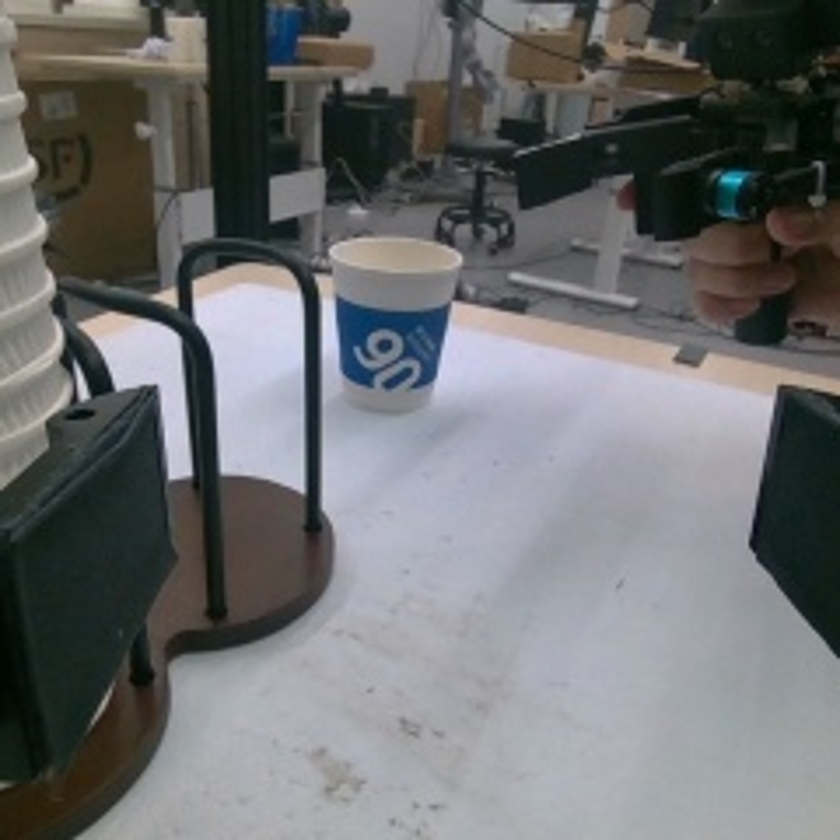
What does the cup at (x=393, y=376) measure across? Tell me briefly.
Around 2.5 inches, I'd say.
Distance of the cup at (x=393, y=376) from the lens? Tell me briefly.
About 17.8 inches.
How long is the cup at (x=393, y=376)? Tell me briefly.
4.3 inches.
